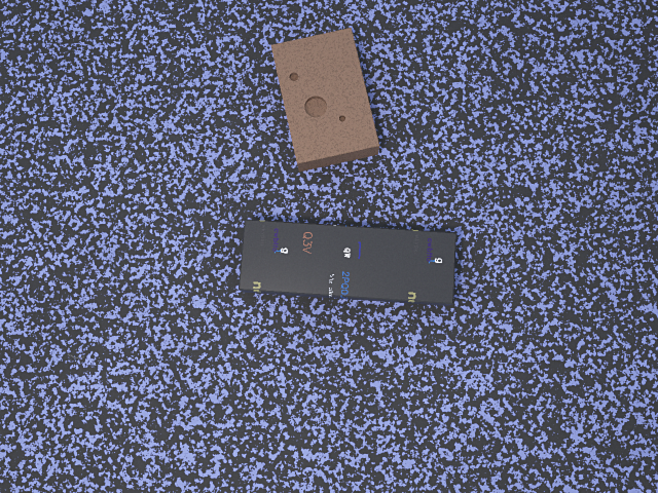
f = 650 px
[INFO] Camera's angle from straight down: 8°
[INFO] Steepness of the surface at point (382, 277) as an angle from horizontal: 0°
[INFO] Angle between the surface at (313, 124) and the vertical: 90°
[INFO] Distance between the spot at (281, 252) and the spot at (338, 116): 10 cm
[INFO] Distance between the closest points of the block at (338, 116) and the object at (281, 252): 4 cm
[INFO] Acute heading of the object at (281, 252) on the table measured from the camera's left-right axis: 4°
